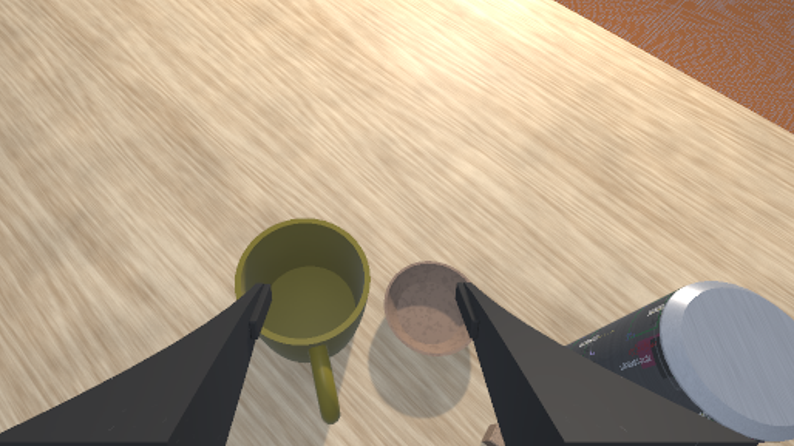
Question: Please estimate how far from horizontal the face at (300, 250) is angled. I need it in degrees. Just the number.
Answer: 87

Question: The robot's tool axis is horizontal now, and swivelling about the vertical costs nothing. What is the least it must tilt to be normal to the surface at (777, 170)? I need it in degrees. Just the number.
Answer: 90

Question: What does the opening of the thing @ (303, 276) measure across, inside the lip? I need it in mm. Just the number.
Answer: 65

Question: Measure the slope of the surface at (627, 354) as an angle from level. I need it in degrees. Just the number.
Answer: 90

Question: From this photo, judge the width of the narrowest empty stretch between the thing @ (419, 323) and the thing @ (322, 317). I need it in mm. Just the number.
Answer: 13

